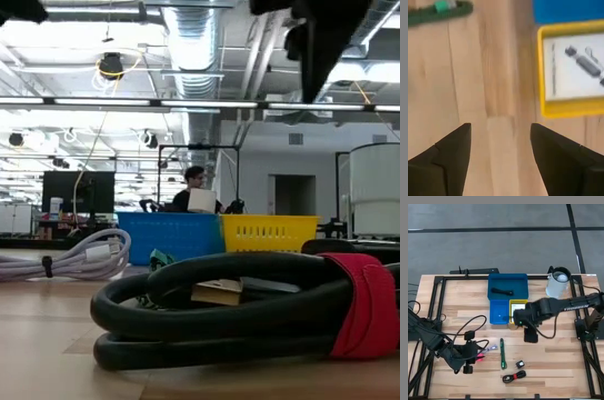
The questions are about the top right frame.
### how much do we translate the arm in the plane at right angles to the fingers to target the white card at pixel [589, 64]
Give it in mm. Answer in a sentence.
To center the white card at pixel [589, 64] on the tool axis, the gripper moves 129 mm right and 17 mm up.

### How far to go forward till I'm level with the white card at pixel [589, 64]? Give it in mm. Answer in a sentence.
Along where the gripper points, the separation between its tips and the white card at pixel [589, 64] is 140 mm.

